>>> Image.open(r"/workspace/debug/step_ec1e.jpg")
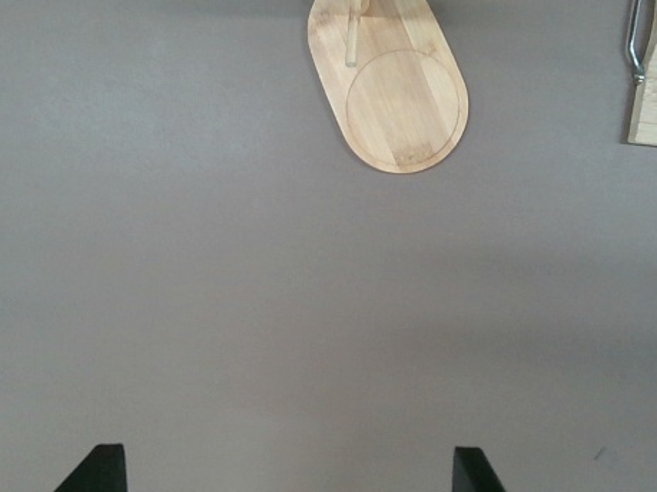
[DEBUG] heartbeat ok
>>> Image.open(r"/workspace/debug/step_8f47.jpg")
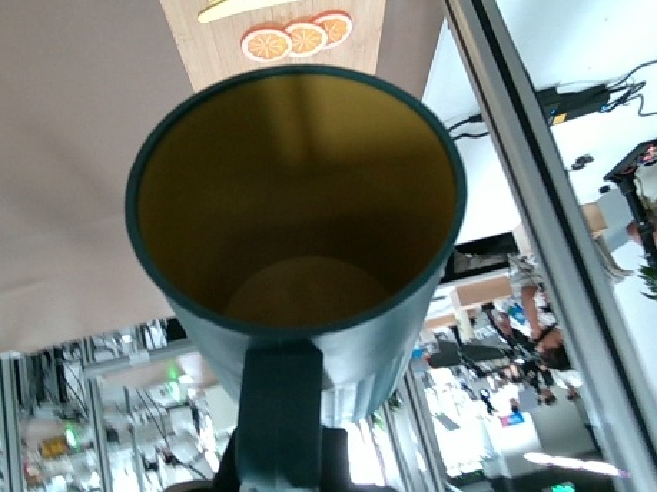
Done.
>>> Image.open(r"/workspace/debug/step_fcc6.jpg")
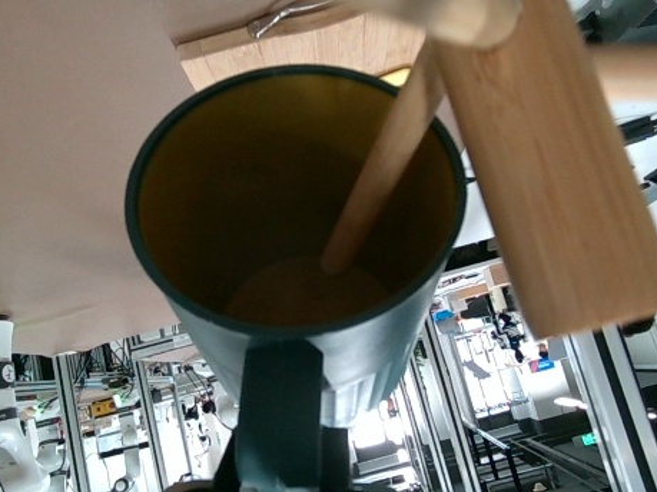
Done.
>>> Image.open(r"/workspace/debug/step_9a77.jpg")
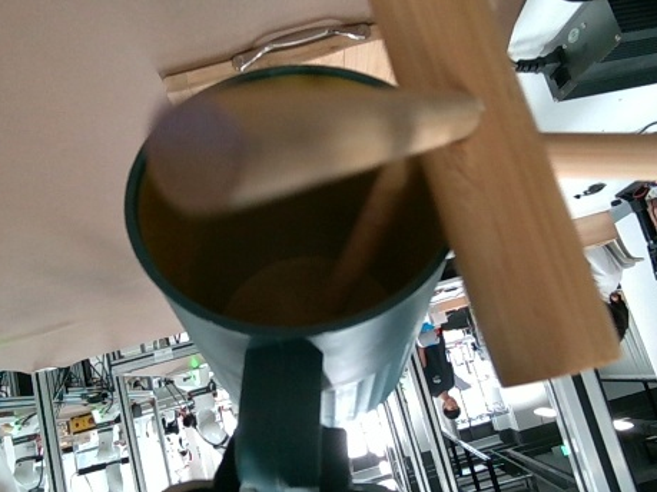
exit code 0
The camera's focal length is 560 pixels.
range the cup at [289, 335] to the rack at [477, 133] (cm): 6
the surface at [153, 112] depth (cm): 52
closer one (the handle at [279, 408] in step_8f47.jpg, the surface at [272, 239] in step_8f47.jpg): handle at [279, 408] in step_8f47.jpg
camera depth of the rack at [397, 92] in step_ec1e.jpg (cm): 59
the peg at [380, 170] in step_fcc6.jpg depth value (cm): 15
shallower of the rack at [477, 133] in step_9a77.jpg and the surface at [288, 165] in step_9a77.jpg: surface at [288, 165] in step_9a77.jpg
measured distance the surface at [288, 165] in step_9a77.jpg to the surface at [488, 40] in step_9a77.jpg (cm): 6
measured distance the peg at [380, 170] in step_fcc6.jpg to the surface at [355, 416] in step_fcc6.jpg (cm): 7
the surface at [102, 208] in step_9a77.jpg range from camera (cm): 69
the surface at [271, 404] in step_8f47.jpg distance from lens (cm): 11
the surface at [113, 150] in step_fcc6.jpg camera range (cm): 59
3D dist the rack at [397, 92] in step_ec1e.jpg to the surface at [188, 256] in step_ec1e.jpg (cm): 29
